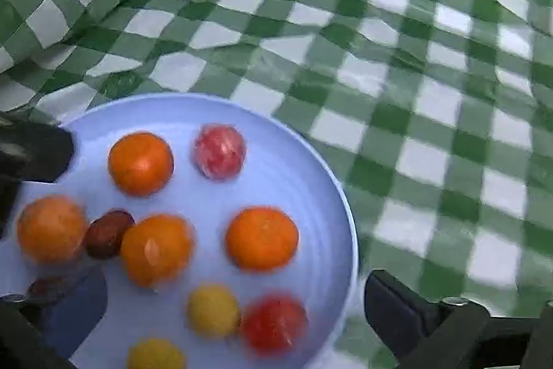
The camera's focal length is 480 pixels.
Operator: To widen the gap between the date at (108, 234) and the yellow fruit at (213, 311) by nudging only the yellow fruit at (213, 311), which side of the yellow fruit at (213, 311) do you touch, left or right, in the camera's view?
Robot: left
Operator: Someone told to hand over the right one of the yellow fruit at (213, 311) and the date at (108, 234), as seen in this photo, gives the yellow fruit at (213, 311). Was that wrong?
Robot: no
